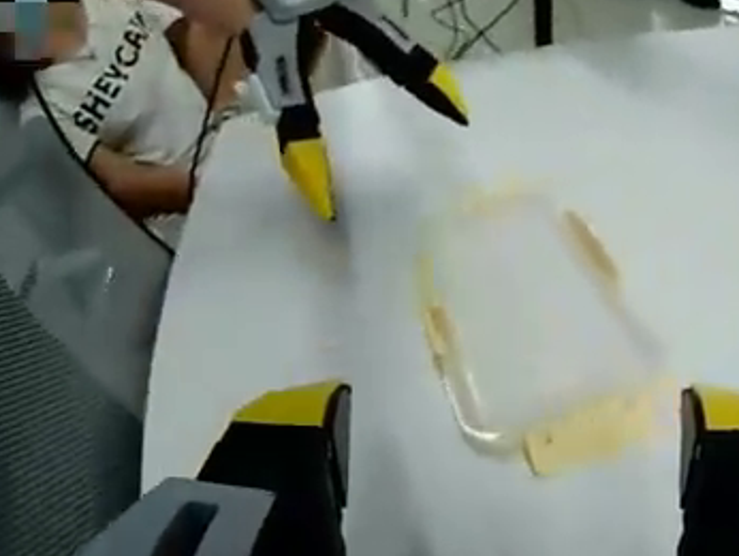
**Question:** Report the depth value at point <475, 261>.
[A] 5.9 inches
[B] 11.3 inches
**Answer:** B

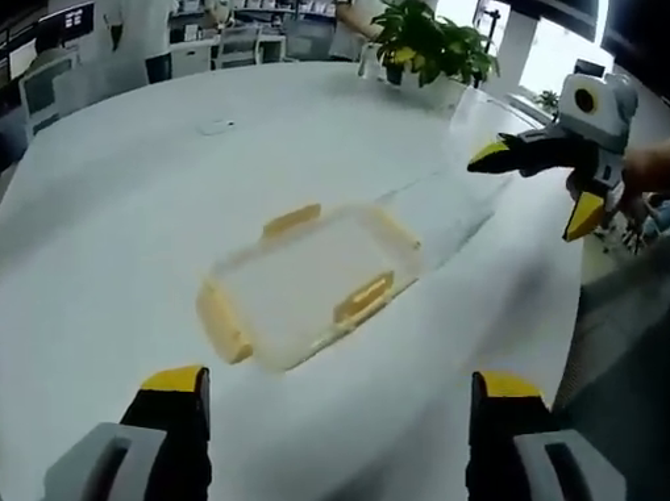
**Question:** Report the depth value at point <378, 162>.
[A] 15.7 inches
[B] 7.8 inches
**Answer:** A

